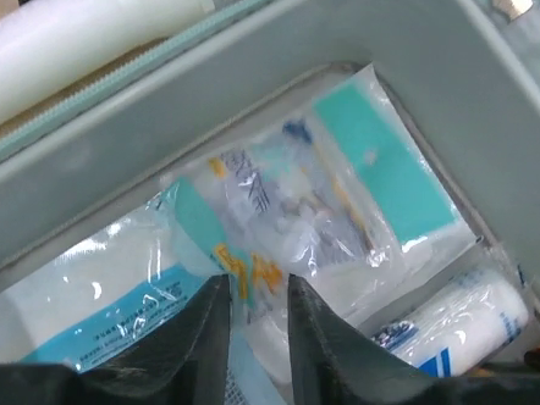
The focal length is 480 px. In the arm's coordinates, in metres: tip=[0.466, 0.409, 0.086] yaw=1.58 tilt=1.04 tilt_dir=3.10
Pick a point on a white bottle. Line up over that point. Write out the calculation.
White bottle: at (479, 312)
Spot straight below the gripper: (251, 290)
Gap right in the picture ≈ 0.088 m
Gap up in the picture ≈ -0.009 m
Picture right, in the arm's axes = (cos(yaw), sin(yaw)) = (cos(1.58), sin(1.58)) = (-0.009, 1.000)
Picture up, in the arm's axes = (-sin(yaw), cos(yaw)) = (-1.000, -0.009)
Move = gap right * picture right + gap up * picture up = 0.088 * (-0.009, 1.000) + (-0.009) * (-1.000, -0.009) = (0.008, 0.088) m
Goal = tip + move = (0.466, 0.409) + (0.008, 0.088) = (0.474, 0.497) m
Length of the move = sqrt(0.008^2 + 0.088^2) = 0.088 m
Lined up to begin with (within 0.02 m)? 0.088 >= 0.02, so no
